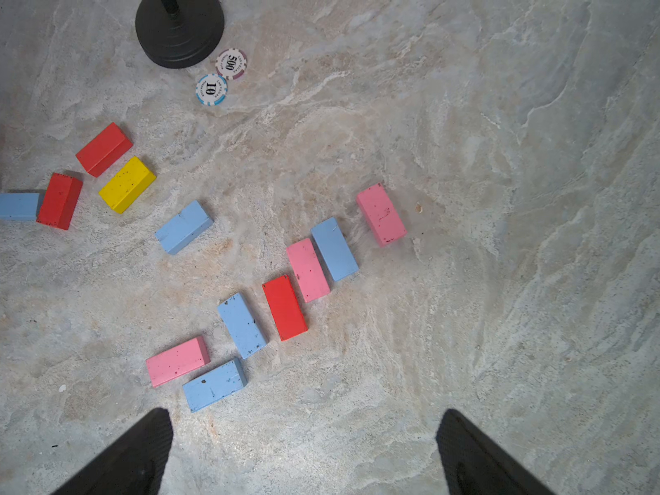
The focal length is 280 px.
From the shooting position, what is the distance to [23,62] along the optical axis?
0.356 m

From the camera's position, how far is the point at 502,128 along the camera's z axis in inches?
13.40

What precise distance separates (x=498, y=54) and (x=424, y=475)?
0.438 m

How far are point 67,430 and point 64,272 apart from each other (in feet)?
0.551

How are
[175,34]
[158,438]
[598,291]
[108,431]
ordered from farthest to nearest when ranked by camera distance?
[175,34] → [598,291] → [108,431] → [158,438]

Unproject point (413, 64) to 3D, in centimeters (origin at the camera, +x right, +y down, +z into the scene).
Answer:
(9.7, -20.3, 35.5)

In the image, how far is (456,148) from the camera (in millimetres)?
336

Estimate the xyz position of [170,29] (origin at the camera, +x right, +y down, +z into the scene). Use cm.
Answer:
(-20.2, -25.6, 34.2)

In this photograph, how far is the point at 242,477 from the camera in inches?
10.50

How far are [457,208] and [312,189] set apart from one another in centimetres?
16.1

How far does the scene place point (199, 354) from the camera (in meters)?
0.275

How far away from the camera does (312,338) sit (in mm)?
295

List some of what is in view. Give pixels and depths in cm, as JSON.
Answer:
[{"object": "counter", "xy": [517, 257], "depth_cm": 31.4}]

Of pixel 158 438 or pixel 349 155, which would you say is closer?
pixel 158 438

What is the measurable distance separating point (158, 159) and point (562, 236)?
465mm

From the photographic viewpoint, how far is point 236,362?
278 mm

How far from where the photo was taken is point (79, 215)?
317 millimetres

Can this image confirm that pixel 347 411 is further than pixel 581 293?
No
